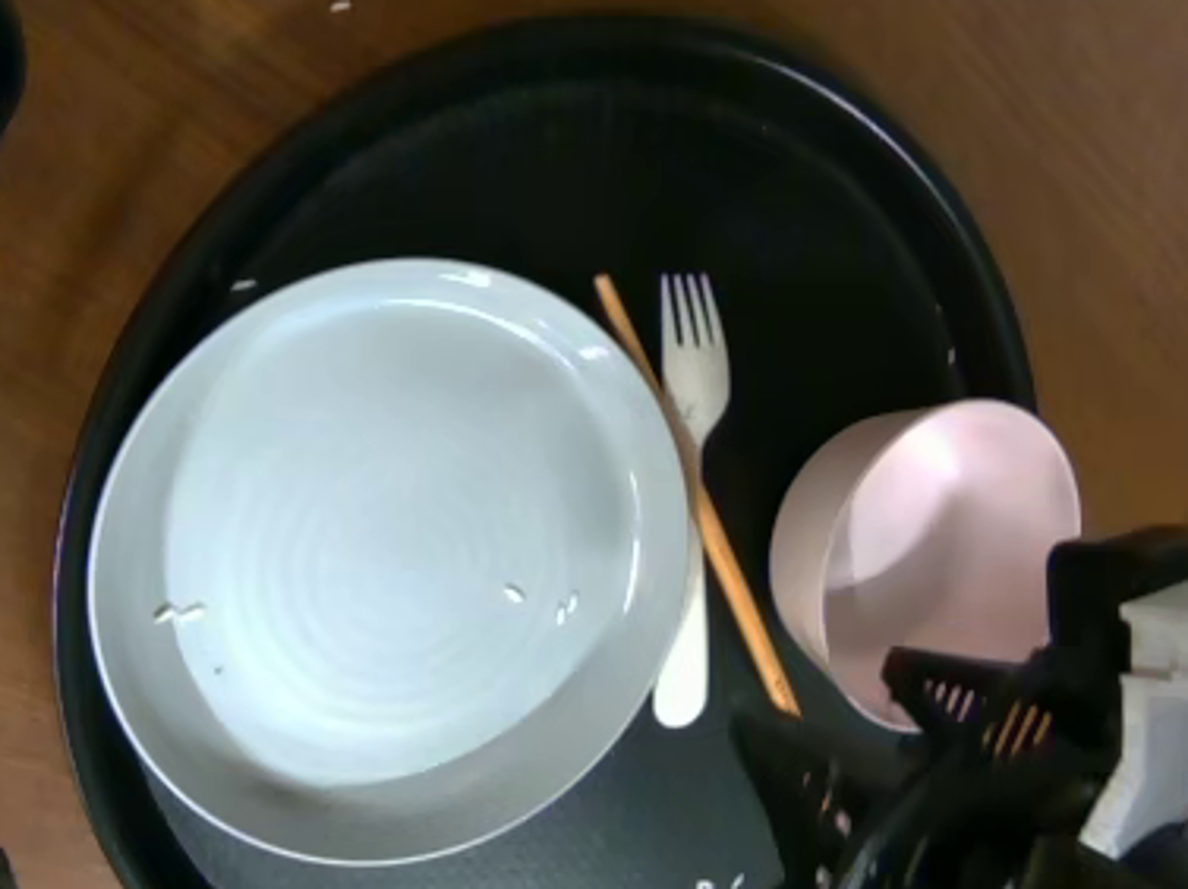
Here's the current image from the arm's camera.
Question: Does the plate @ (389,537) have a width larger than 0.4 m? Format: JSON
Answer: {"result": false}

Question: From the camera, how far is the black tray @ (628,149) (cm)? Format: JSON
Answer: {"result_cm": 32.5}

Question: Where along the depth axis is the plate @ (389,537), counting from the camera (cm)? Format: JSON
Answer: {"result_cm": 32.2}

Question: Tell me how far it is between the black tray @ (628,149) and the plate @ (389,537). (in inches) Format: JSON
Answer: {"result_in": 5.7}

